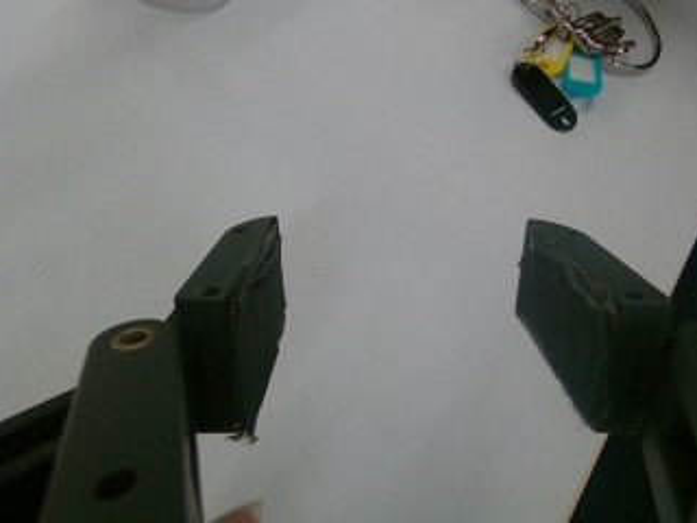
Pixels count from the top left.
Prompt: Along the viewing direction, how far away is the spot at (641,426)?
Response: 7.9 cm.

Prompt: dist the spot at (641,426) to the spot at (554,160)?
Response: 19.5 cm.

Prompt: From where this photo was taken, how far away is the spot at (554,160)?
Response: 24.6 cm.

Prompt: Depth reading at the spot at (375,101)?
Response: 23.8 cm.

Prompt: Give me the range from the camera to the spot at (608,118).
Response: 26.6 cm.

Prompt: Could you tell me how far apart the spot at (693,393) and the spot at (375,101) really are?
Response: 20.4 cm.

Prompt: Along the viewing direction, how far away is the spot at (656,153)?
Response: 26.3 cm.

